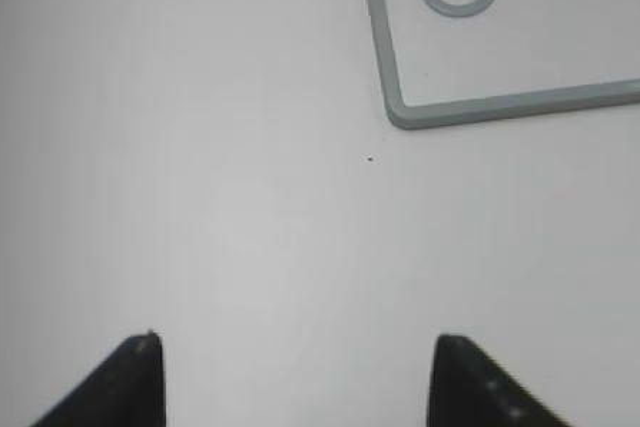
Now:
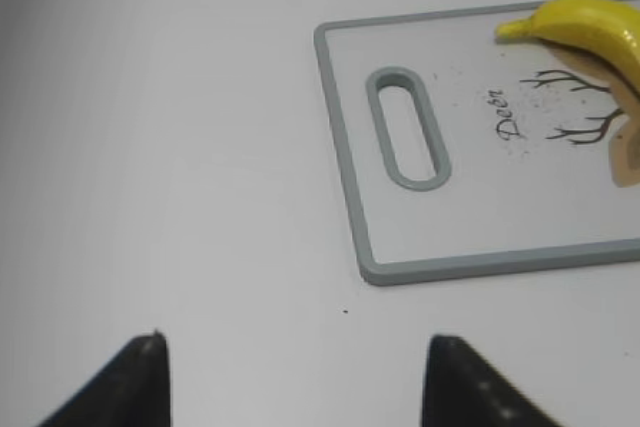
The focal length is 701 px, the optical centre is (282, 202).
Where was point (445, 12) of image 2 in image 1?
out of view
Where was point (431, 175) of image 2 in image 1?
out of view
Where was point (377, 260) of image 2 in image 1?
[406, 101]
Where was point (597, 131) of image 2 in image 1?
out of view
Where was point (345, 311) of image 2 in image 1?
[370, 159]
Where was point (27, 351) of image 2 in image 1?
[32, 202]
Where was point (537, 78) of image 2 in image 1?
out of view
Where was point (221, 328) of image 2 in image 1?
[235, 178]
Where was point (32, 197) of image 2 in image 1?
[18, 26]
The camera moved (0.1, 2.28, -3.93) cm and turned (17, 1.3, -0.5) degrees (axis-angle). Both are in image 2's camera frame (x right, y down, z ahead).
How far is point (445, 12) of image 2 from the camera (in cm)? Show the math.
Match in image 1: out of view, so can't triangulate
Estimated depth ≈ 52.8 cm
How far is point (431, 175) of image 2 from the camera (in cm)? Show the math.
Match in image 1: out of view, so can't triangulate
Estimated depth ≈ 43.2 cm
